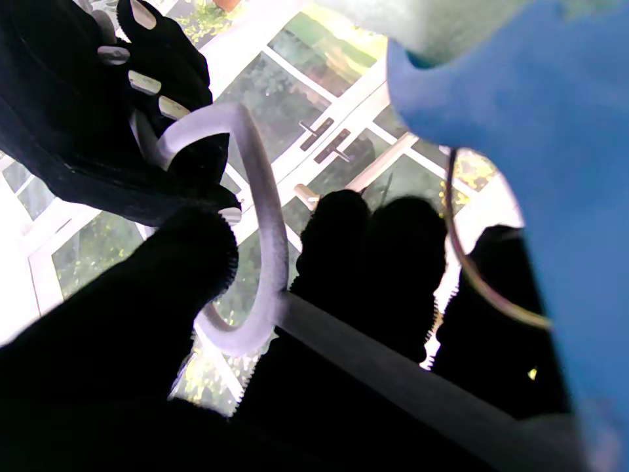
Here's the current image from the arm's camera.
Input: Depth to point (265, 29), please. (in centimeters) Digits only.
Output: 72.6
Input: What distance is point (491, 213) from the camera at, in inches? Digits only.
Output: 18.1
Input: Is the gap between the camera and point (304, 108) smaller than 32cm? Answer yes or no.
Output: no
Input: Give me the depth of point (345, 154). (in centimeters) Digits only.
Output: 56.0
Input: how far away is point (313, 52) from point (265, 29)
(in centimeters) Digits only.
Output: 14.2
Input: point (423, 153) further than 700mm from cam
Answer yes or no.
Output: no
